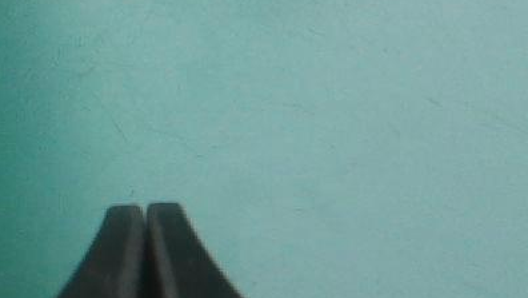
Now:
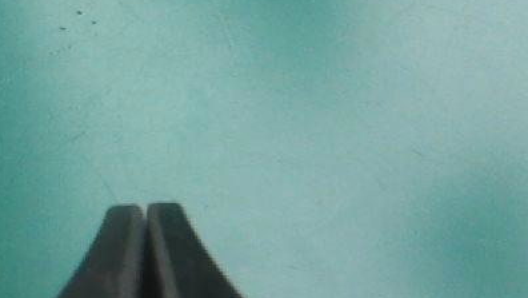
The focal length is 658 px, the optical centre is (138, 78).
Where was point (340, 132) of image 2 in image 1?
[356, 78]
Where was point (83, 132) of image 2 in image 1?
[92, 69]
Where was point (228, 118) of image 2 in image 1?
[241, 60]
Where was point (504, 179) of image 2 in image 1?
[521, 130]
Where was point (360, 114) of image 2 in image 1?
[377, 60]
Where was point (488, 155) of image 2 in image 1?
[506, 105]
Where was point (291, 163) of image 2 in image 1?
[304, 107]
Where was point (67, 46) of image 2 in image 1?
out of view
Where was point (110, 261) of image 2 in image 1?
on the gripper
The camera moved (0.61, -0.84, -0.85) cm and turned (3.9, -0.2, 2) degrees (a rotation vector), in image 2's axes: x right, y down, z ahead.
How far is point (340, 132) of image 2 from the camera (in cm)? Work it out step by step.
Match in image 1: (356, 78)
Lens distortion: small
Corrected for the turn = (356, 78) rotated by (-3.9, 0.2, -2) degrees = (360, 115)
Disparity in x = 360 − 340 = 20 px
Pixels from centre = 360 − 138 = 222 px
Depth = (focal length × move right − pixels from centre × move ahead) / disparity = (658 × 0.61 − 222 × (-0.85)) / 20 = (401.38 − (-188.7)) / 20 = 590.08 / 20 = 29.5 cm
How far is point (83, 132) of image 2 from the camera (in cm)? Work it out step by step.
Match in image 1: (92, 69)
Lens distortion: small
Corrected for the turn = (92, 69) rotated by (-3.9, 0.2, -2) degrees = (95, 115)
Disparity in y = 115 − 132 = -17 px
Pixels from centre = 115 − 78 = 37 px
Depth = (focal length × move down − pixels from centre × move ahead) / disparity = (658 × (-0.84) − 37 × (-0.85)) / (-17) = (-552.72 − (-31.45)) / (-17) = -521.27 / (-17) = 30.7 cm
